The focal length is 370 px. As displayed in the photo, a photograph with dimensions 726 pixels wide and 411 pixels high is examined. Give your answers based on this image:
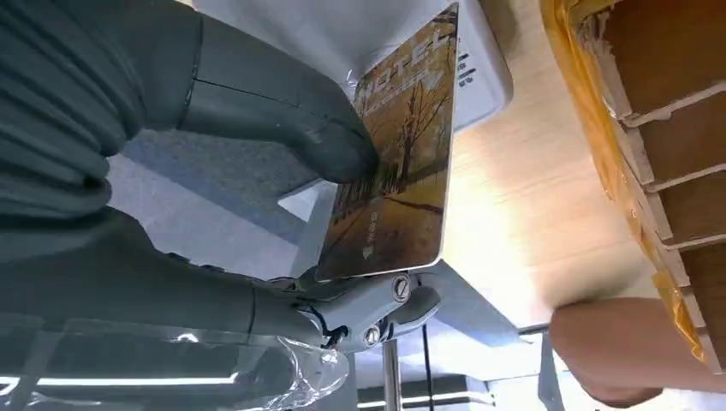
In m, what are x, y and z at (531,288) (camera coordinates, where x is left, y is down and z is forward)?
(-0.194, 0.094, 0.428)

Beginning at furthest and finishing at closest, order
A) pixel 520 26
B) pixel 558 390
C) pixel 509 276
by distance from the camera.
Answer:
pixel 558 390 > pixel 509 276 > pixel 520 26

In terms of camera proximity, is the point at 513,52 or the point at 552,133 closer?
the point at 513,52

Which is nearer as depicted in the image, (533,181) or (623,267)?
(533,181)

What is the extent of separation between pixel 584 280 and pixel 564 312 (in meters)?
0.082

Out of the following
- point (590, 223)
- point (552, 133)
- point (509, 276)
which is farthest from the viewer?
point (509, 276)

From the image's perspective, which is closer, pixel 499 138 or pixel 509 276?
pixel 499 138

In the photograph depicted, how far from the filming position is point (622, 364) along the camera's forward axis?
0.410 metres

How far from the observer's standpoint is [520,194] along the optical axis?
10.86 inches

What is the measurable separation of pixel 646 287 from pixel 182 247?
6.194ft

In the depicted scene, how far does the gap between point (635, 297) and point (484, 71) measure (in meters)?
0.440

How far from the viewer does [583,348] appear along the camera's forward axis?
1.440 feet

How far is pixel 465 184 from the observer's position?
26.4cm

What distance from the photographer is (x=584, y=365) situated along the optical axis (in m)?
0.439

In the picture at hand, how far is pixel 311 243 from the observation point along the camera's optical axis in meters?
1.414

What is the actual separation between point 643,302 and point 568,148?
1.040ft

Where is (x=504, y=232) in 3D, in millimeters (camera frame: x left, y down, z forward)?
(-122, 21, 320)

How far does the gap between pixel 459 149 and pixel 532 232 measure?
13.5cm

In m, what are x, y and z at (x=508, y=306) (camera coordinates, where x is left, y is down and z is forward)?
(-0.185, 0.126, 0.471)

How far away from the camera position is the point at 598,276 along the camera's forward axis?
1.328ft

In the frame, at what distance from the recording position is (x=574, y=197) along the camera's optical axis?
0.280m

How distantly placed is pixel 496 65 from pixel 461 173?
4.26 inches

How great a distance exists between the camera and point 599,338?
1.408 ft
